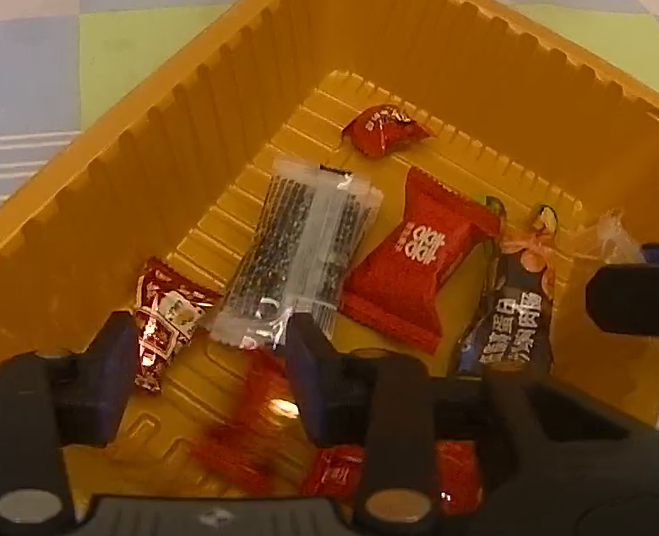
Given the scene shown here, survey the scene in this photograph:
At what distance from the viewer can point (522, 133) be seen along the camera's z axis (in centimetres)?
30.2

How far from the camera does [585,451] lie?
74mm

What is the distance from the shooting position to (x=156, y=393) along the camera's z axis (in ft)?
0.716

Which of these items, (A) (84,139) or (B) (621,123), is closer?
(A) (84,139)

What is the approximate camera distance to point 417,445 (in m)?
0.079

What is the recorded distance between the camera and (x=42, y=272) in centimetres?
19.0

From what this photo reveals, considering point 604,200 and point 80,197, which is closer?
point 80,197

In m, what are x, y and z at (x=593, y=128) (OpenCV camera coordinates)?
(0.131, -0.063, 0.284)

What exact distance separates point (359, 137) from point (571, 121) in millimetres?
106

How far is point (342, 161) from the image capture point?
0.292 m

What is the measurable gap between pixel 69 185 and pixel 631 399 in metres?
0.195

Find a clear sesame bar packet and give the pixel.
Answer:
[303,243]

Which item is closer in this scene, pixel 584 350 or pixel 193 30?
pixel 584 350

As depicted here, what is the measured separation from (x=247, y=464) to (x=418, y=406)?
132 mm

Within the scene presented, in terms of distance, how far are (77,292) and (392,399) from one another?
0.502 ft

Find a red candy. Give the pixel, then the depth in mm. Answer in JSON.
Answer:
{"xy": [422, 268], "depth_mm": 238}

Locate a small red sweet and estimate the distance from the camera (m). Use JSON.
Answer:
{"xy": [383, 128], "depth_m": 0.288}

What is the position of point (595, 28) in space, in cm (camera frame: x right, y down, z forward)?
(20.2, -16.5, 41.2)

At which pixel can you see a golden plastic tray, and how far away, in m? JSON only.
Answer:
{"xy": [409, 10], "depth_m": 0.289}

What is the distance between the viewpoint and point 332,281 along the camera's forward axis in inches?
9.09

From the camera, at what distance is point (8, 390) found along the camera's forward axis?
3.30 inches
